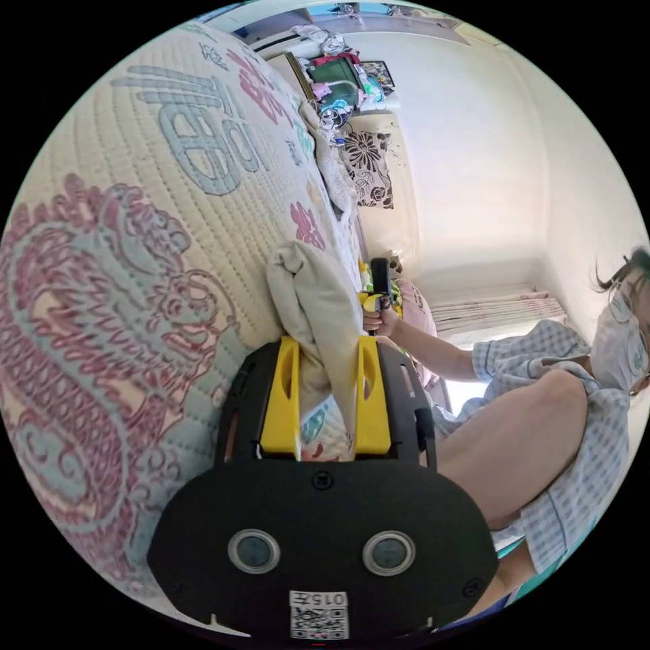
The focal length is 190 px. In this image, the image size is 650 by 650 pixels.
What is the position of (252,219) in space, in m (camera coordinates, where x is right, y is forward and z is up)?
(-0.058, 0.124, 0.085)

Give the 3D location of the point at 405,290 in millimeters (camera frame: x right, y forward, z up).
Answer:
(614, 1396, 318)

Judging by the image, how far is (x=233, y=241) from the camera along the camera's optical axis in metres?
0.103

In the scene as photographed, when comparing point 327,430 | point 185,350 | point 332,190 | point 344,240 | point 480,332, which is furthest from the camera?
point 480,332

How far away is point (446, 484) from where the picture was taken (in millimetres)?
41

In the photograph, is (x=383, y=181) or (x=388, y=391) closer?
(x=388, y=391)

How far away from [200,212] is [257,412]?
0.340 feet

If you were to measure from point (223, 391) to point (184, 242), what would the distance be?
73mm

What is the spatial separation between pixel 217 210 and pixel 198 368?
91 millimetres

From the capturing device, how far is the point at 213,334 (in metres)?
0.081

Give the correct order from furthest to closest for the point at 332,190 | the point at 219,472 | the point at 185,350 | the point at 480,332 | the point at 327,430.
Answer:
the point at 480,332 > the point at 332,190 > the point at 327,430 > the point at 185,350 > the point at 219,472

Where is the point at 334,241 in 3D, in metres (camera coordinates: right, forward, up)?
(0.016, 0.436, 0.219)

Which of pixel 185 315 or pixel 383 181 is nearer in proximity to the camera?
pixel 185 315

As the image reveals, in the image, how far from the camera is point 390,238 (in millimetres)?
1620

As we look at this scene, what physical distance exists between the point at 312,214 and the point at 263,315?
244 millimetres

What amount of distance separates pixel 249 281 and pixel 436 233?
2.059 metres

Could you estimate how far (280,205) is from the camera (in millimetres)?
170

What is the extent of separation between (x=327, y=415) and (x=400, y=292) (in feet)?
4.482

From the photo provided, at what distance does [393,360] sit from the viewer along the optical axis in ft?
0.317

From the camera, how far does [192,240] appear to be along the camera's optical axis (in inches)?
2.81

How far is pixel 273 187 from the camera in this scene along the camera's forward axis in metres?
0.158

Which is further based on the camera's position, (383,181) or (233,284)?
(383,181)

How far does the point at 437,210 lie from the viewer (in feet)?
4.582
